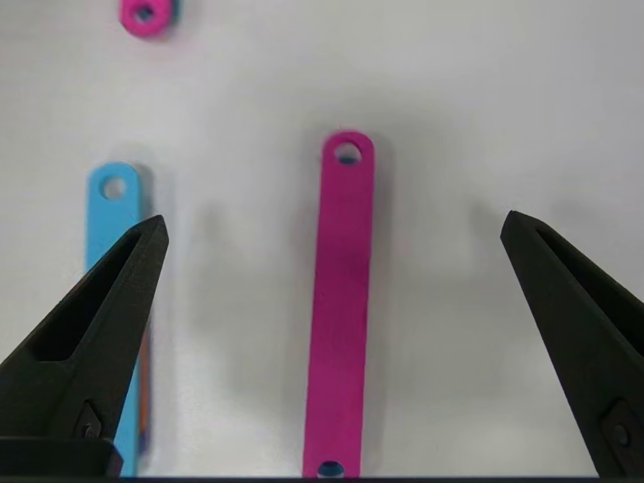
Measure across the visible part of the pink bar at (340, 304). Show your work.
True size ≈ 1.8 cm
Opposite edges: (314, 303), (366, 306)
Size in pixels = √((366 - 314)² + (306 - 303)²) = 52 px
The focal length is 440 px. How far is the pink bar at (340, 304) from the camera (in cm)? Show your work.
Depth = focal length · true size / size in pixels = 440 · 1.8 / 52 = 15.2 cm
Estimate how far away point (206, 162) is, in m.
0.173
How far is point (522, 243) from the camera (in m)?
0.115
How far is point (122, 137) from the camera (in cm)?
17.7
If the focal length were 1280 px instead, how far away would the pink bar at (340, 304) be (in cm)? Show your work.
Depth = focal length · true size / size in pixels = 1280 · 1.8 / 52 = 44.3 cm
